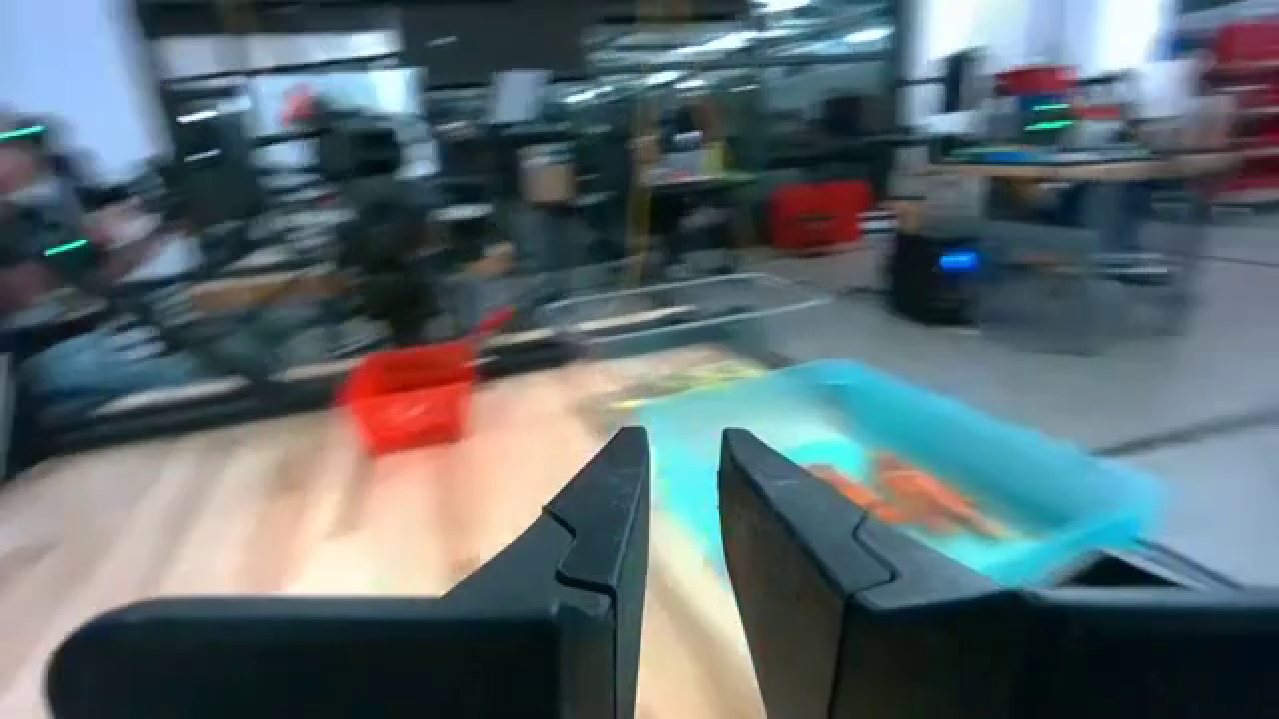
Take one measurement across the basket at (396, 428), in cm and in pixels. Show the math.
Actual span ≈ 10.6 cm
Edge pixels: (345, 408), (469, 390)
Apparent span = √((469 − 345)² + (408 − 390)²) = 125 px
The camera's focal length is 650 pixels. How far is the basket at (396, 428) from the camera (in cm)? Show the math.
Depth = focal length × actual span ÷ apparent span = 650 × 10.6 ÷ 125 = 55.1 cm
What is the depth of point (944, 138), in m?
3.688
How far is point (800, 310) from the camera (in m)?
3.943
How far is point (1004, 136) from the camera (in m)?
3.543
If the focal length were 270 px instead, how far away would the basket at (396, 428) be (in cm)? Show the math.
Depth = focal length × actual span ÷ apparent span = 270 × 10.6 ÷ 125 = 22.9 cm
